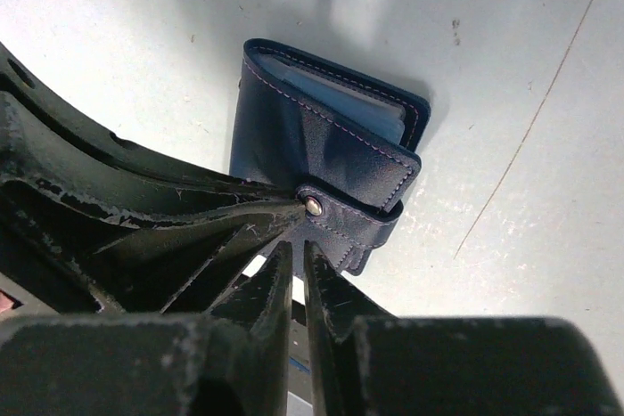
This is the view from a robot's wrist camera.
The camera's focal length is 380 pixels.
How far must the end effector move forward until its tips are level with the card holder at pixel (328,130)?
A) 0.5 inches B) 5.2 inches C) 2.4 inches D) 1.1 inches
Answer: D) 1.1 inches
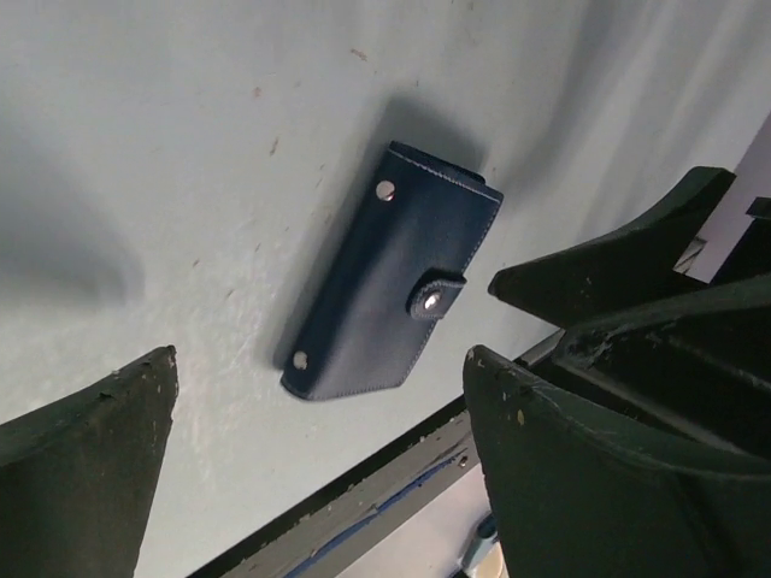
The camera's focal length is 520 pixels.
How far must the end effector move forward until its tips are level with the navy card holder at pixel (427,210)?
A) 1.6 inches B) 2.5 inches
Answer: B) 2.5 inches
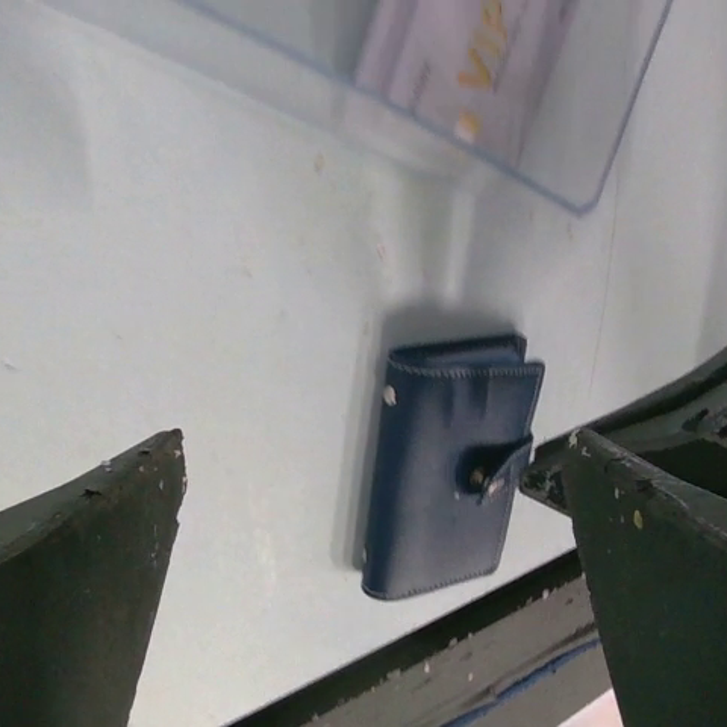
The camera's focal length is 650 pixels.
How far must the end effector move forward until its tips are level with the card holder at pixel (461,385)?
A) 8.6 inches B) 5.1 inches C) 3.0 inches D) 1.8 inches
Answer: C) 3.0 inches
